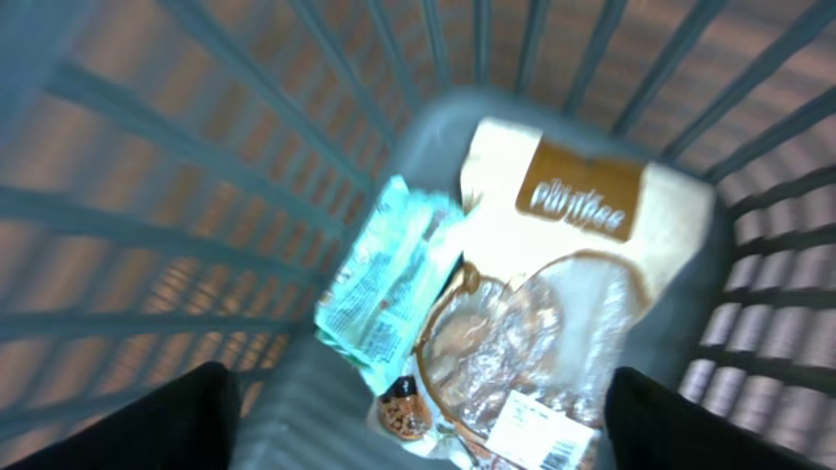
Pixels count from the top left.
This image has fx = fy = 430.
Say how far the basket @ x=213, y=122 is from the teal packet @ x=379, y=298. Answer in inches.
5.6 inches

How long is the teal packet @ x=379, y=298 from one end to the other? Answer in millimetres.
114 millimetres

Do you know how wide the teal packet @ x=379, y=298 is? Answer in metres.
0.060 metres

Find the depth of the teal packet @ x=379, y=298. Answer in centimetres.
26.0 centimetres

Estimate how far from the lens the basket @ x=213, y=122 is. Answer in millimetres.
152 millimetres

